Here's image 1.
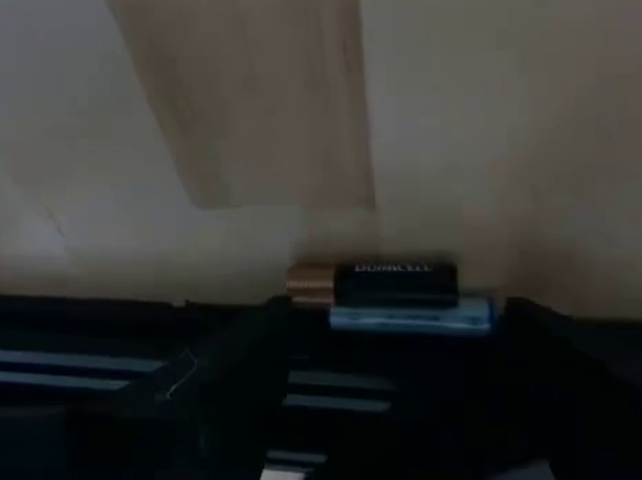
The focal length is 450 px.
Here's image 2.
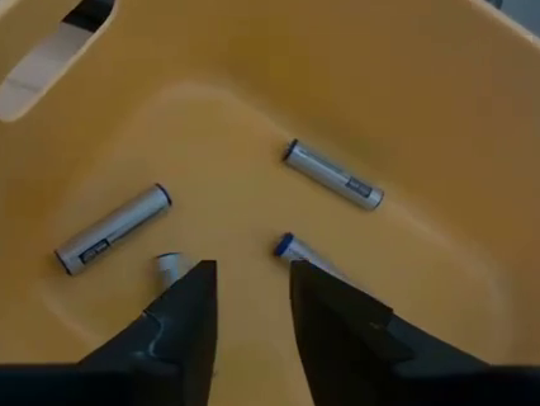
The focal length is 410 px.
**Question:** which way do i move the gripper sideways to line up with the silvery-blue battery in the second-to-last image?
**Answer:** Right.

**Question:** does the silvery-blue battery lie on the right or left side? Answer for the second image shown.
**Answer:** Left.

